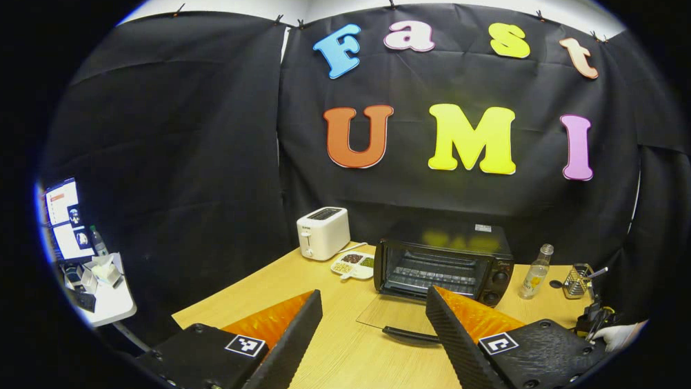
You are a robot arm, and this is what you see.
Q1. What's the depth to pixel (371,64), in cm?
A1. 83.7 cm.

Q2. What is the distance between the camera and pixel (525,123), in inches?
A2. 23.4 in.

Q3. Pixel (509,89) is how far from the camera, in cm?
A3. 59.8 cm.

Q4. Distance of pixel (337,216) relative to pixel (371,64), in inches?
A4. 30.5 in.

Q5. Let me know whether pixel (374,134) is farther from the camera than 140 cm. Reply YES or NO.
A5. NO.

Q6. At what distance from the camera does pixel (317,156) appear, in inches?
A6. 38.5 in.

